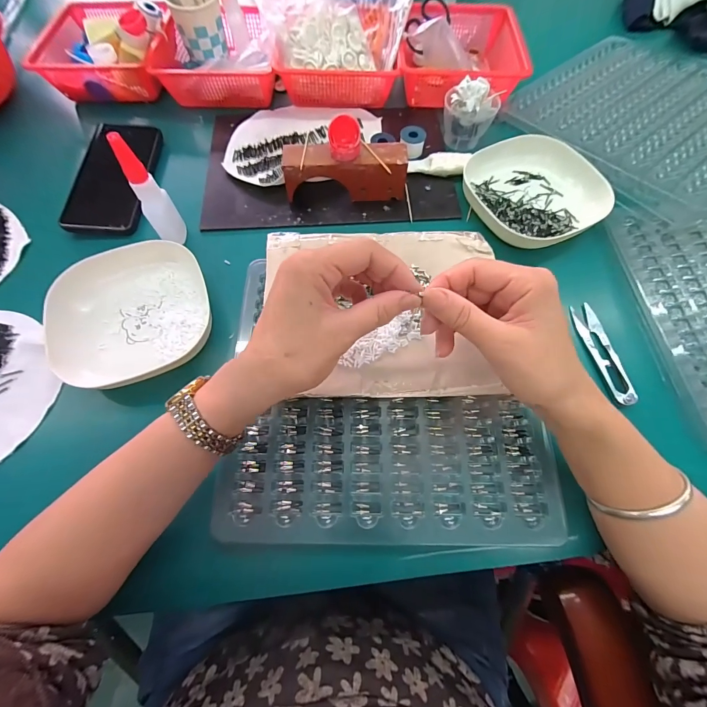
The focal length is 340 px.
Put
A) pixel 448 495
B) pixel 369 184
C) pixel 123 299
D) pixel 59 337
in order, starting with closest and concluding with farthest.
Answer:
pixel 448 495 → pixel 59 337 → pixel 123 299 → pixel 369 184

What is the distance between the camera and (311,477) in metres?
0.275

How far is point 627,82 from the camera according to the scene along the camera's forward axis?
459 millimetres

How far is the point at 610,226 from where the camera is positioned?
0.373 m

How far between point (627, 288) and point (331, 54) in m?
0.433

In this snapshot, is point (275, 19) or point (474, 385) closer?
point (474, 385)

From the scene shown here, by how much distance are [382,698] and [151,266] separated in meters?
0.441

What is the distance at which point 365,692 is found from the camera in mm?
278

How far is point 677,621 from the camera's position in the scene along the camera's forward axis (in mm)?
241

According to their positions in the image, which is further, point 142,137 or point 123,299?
point 142,137

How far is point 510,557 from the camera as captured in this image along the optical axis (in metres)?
0.261

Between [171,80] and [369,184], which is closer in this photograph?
[369,184]

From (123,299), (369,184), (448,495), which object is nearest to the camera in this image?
(448,495)

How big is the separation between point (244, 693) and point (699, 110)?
78.6 cm

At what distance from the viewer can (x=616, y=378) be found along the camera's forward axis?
31.7 centimetres

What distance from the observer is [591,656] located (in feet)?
0.942

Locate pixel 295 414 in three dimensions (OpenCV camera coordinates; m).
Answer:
(-0.052, 0.054, 0.301)

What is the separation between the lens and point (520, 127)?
1.458ft

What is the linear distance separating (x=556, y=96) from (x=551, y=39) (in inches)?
52.01

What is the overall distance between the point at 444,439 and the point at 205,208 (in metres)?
0.359

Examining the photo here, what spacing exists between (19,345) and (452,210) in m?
0.470

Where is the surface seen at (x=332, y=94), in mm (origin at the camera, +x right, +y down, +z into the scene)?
(-28, -339, 444)

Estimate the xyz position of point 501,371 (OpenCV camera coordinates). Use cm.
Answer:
(9.9, 1.2, 23.1)
